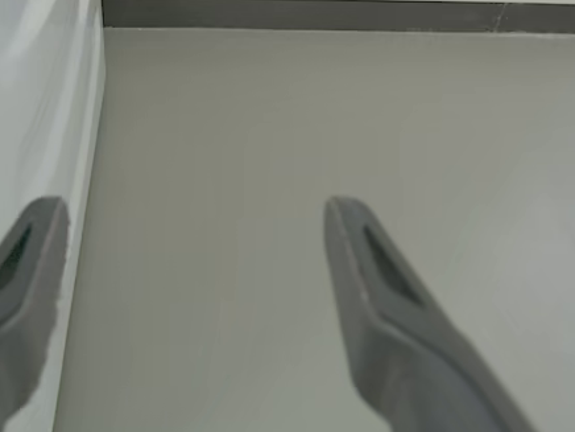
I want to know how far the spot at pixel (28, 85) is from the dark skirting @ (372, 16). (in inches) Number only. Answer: 23.3
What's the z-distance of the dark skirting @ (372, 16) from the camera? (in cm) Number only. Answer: 84.9
